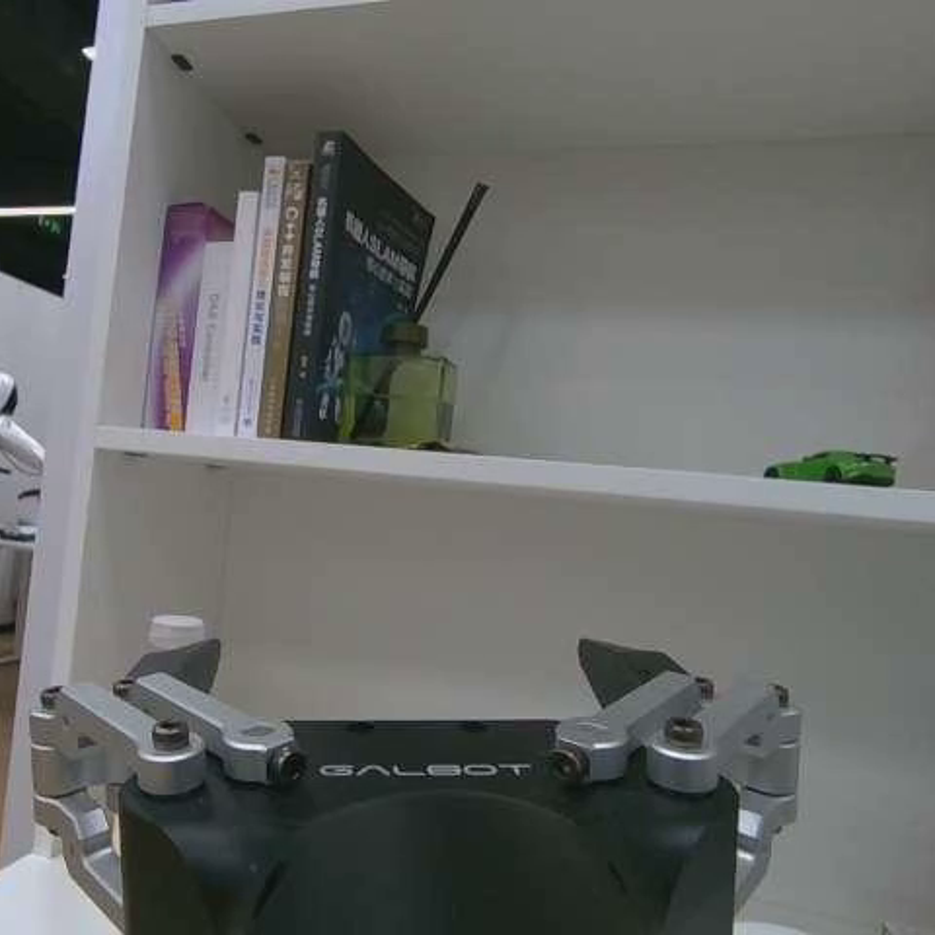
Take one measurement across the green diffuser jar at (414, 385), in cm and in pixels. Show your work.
Actual span ≈ 9.6 cm
Edges: (345, 379), (455, 389)
Span in pixels = sqrt((455 - 345)^2 + (389 - 379)^2) = 110 px
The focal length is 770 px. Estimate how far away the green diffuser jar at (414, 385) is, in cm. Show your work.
Distance from the camera = focal length * actual span / span in pixels = 770 * 9.6 / 110 = 67.2 cm
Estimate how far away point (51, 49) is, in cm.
465.2
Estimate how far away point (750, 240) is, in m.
0.69
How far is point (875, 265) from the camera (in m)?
0.66
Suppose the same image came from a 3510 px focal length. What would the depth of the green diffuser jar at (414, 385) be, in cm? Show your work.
Distance from the camera = focal length * actual span / span in pixels = 3510 * 9.6 / 110 = 306.3 cm
